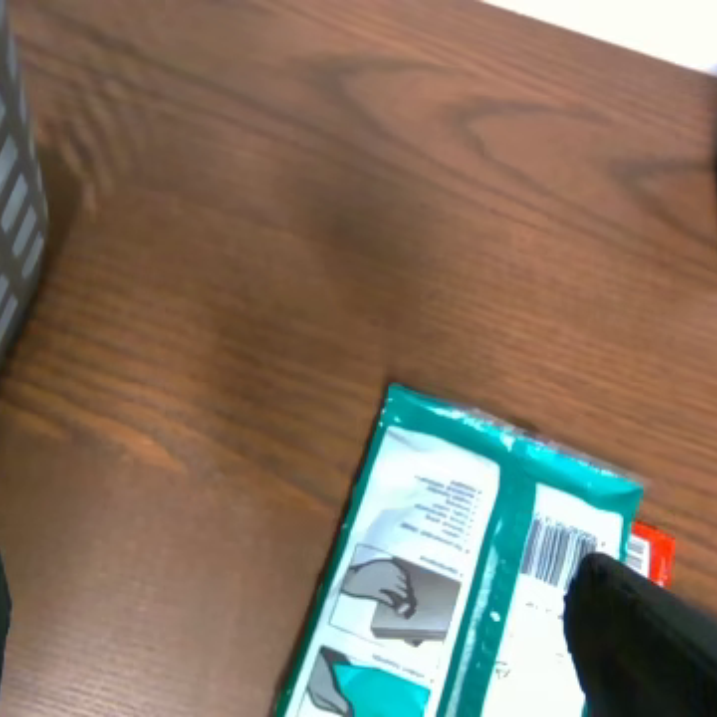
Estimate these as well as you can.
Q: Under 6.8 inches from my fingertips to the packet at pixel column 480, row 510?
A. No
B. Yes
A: A.
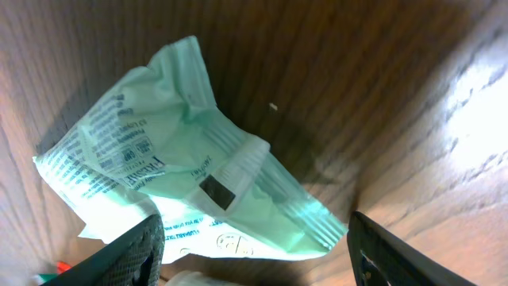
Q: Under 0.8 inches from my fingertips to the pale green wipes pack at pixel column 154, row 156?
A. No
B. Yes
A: A.
